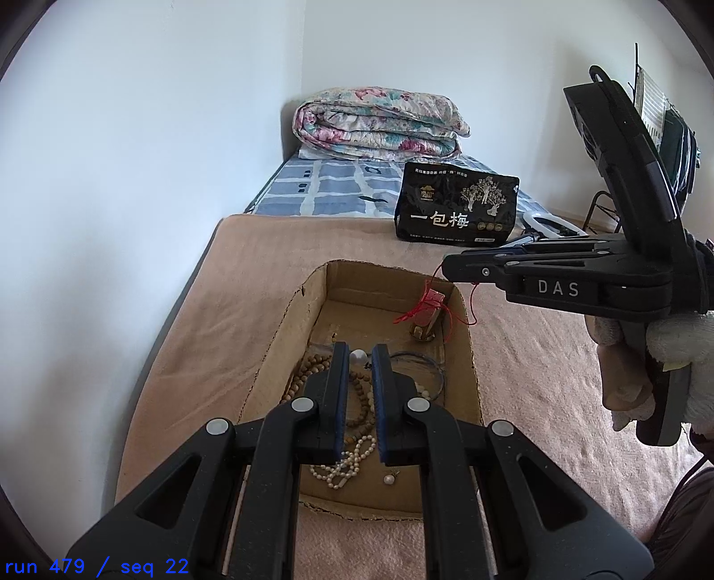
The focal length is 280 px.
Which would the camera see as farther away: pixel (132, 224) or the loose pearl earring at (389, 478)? Pixel (132, 224).
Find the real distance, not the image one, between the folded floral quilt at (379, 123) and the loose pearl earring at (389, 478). 113.8 centimeters.
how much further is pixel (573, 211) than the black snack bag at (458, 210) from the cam 127.6 centimeters.
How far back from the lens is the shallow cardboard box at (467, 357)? 23.9 centimeters.
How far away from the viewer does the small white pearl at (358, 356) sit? 28.3 centimeters.
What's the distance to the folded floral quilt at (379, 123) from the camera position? 98.7 centimeters.
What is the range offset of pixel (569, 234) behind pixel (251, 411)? 44.0 centimeters.
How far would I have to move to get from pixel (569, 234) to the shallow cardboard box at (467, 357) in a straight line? 67.6 centimeters.
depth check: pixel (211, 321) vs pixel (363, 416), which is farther Pixel (211, 321).
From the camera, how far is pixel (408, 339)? 31.6 centimeters.
